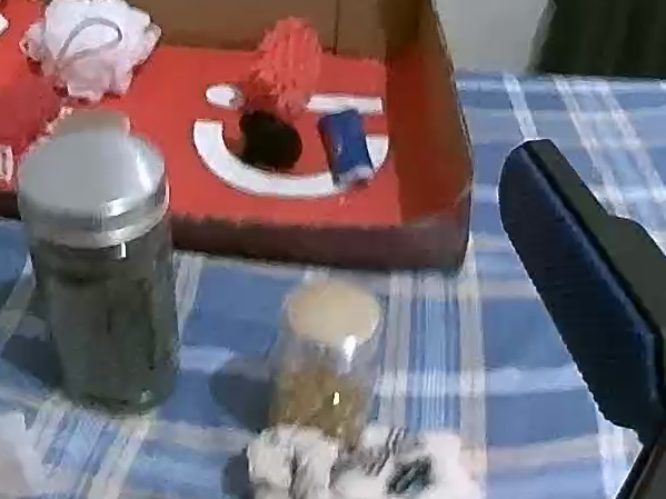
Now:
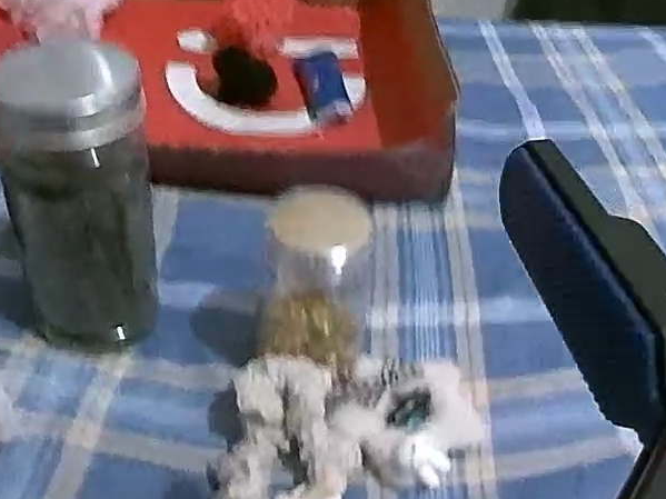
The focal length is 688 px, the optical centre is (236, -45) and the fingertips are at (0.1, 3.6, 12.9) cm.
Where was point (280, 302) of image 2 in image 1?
[293, 376]
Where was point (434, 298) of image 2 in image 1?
[442, 368]
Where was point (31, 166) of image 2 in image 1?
[59, 256]
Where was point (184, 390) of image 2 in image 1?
[201, 452]
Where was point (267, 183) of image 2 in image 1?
[288, 253]
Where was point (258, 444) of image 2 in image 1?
out of view
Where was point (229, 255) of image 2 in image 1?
[248, 321]
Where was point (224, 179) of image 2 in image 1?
[245, 248]
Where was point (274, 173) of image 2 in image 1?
[294, 245]
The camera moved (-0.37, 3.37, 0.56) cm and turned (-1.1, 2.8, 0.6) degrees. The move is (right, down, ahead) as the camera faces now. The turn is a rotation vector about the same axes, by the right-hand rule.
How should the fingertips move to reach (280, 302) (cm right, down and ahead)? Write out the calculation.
In image 1: (293, 376)
Lens distortion: too large to triangulate
Depth by eye ~ 22.6 cm
Right of the camera ~ 1.6 cm
Down from the camera ~ 12.6 cm
From the fingertips = (right, down, depth) - fingertips = (1.6, 12.6, 22.6) - (0.1, 3.6, 12.9) = (1.5, 9.0, 9.7) cm
Is that point where the fingertips would close? no
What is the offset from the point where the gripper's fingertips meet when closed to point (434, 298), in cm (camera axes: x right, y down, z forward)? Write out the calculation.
In image 1: (442, 368)
Lens distortion: too large to triangulate
Depth by eye ~ 27.9 cm
Right of the camera ~ 9.1 cm
Down from the camera ~ 15.8 cm
From the fingertips = (right, down, depth) - fingertips = (9.1, 15.8, 27.9) - (0.1, 3.6, 12.9) = (9.0, 12.2, 15.0) cm
Is that point where the fingertips would close? no
